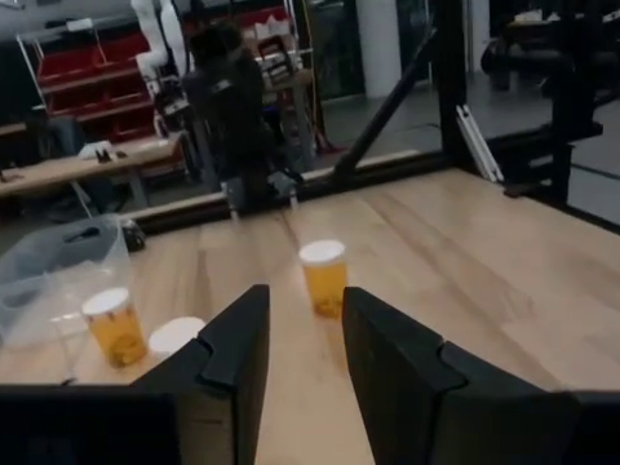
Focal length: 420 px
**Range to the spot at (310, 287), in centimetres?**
It's about 41.7 cm away.

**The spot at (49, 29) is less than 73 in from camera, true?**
no

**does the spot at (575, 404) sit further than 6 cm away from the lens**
no

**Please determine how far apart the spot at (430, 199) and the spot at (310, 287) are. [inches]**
That's roughly 13.6 in.

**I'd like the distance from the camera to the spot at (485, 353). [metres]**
Close to 0.346 m.

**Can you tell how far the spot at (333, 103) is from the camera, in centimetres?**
518.6 cm from the camera.

